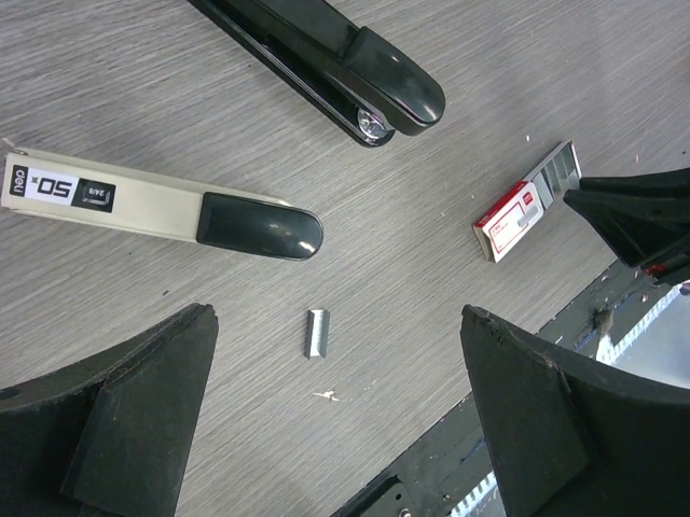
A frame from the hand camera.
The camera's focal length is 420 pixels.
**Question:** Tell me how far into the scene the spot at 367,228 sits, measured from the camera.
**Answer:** About 12.1 inches

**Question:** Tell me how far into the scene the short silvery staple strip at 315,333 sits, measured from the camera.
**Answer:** About 11.7 inches

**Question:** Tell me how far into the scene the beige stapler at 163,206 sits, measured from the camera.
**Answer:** About 7.7 inches

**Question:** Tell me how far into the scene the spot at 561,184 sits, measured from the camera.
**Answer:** About 15.9 inches

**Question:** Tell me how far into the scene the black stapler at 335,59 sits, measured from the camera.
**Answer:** About 8.5 inches

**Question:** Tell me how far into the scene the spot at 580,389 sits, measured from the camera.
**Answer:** About 3.0 inches

